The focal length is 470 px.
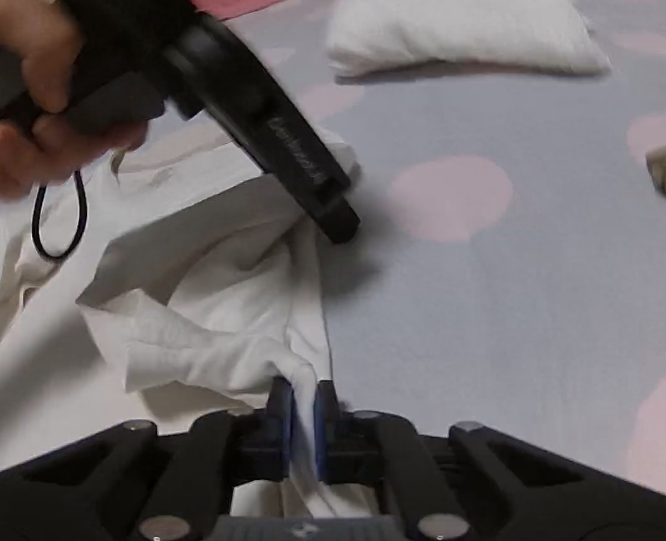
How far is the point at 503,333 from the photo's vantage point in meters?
0.168

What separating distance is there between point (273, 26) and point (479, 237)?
0.550 m

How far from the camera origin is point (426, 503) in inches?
2.48

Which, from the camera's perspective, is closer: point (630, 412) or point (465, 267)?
point (630, 412)

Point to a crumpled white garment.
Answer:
[200,308]

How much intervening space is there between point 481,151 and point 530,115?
49mm

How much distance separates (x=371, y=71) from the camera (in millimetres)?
372

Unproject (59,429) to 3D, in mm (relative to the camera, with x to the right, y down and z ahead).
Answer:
(-129, 75, 191)

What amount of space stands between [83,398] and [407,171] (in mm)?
205

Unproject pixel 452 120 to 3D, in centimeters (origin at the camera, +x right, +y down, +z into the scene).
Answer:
(7.5, -9.4, 28.5)

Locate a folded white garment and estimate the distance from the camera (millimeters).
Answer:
(466, 23), 304 millimeters

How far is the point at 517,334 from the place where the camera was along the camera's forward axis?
0.543 ft

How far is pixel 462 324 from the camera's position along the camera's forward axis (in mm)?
176

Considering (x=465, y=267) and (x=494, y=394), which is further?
(x=465, y=267)

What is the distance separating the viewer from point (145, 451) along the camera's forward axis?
0.077m

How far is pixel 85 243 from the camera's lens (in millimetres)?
307

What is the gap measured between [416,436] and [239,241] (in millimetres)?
148

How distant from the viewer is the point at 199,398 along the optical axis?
0.165 m

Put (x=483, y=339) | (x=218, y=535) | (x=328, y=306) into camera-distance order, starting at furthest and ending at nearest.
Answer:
(x=328, y=306)
(x=483, y=339)
(x=218, y=535)
